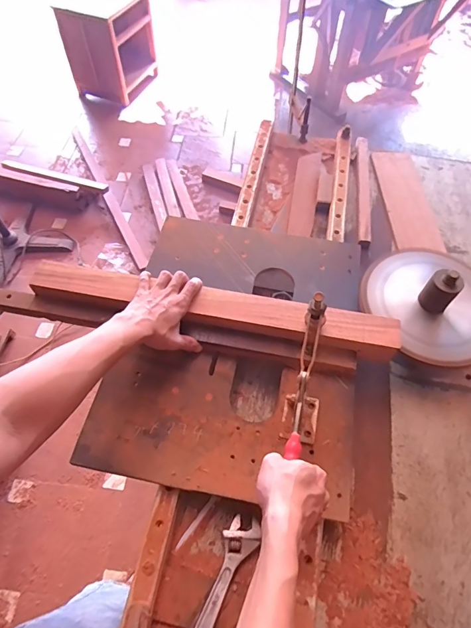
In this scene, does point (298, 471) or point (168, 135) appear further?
point (168, 135)

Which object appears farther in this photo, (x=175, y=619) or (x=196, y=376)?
(x=196, y=376)

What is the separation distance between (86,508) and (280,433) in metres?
0.994

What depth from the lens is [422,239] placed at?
864 mm

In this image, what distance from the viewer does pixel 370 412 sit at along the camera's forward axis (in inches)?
26.25

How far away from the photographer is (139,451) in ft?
1.906

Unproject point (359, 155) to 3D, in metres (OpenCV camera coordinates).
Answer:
(0.315, -0.402, 1.005)

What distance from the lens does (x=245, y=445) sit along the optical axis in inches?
23.08

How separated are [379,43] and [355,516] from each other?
8.175 ft

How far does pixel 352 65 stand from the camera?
229.3 cm

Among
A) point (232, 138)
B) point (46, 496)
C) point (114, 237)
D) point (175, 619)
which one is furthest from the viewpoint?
point (232, 138)

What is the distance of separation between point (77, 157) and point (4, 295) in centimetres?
192.1

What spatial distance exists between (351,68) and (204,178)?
1088 mm

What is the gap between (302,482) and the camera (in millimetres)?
448

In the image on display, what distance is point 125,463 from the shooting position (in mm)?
575

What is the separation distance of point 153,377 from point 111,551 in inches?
34.53

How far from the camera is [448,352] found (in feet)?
2.040

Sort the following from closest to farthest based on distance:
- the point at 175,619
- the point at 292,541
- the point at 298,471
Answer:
the point at 292,541 → the point at 298,471 → the point at 175,619

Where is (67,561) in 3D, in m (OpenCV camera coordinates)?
(-0.508, 0.749, 1.204)

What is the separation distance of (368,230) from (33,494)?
129.9 cm

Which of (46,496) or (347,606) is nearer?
(347,606)

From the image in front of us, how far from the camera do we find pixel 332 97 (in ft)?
7.907

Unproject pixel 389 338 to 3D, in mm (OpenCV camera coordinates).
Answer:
(242, 39, 623)
